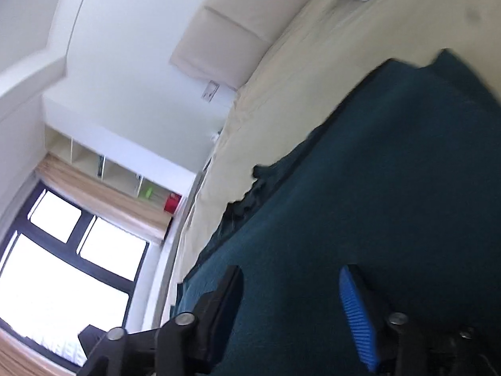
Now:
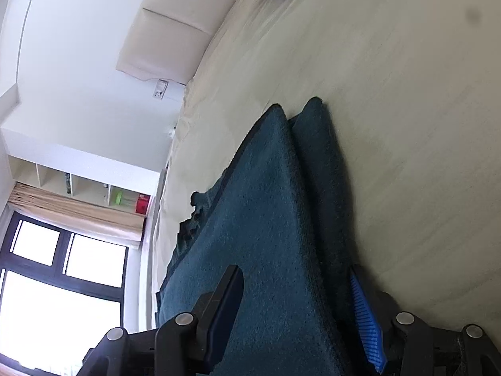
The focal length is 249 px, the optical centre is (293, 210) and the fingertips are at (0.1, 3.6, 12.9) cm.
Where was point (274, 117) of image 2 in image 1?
[396, 65]
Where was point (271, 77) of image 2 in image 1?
[374, 46]
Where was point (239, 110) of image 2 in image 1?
[329, 79]
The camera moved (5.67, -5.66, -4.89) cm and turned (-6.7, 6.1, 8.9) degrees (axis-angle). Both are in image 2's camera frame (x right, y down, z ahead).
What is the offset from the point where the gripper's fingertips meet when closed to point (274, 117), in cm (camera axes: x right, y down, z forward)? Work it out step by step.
Match in image 1: (396, 65)
Lens distortion: too large to triangulate
Estimated depth ≈ 18.5 cm
Right of the camera ≈ -1.5 cm
Down from the camera ≈ -7.3 cm
From the fingertips = (right, down, depth) − fingertips = (-1.5, -7.3, 18.5) − (0.1, 3.6, 12.9) = (-1.6, -10.9, 5.6) cm
If I closed now, would that point be between the fingertips? no
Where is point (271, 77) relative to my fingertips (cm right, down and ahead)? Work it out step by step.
Match in image 1: (374, 46)
Lens distortion: too large to triangulate
Estimated depth ≈ 23.4 cm
Right of the camera ≈ -2.3 cm
Down from the camera ≈ -14.0 cm
From the fingertips = (right, down, depth) − fingertips = (-2.3, -14.0, 23.4) − (0.1, 3.6, 12.9) = (-2.4, -17.6, 10.5) cm
If I closed now, would that point be between the fingertips? no
